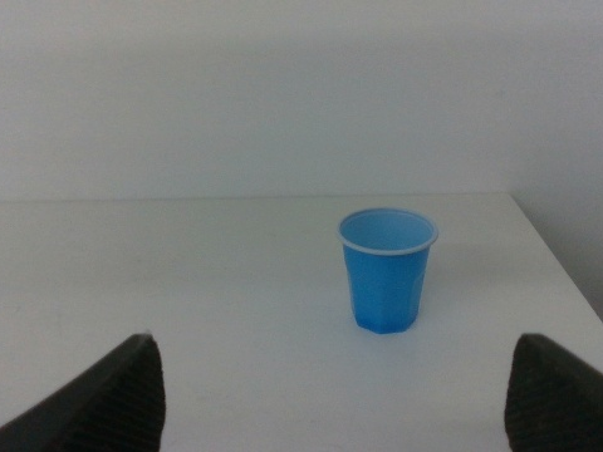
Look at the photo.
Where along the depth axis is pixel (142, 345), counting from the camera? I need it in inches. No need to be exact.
around 4in
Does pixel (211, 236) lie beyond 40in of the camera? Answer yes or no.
no
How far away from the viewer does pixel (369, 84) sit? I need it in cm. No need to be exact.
around 60cm
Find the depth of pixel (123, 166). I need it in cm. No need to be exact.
around 64cm
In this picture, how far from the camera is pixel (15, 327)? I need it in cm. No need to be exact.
around 44cm
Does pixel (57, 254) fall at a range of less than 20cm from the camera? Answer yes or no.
no
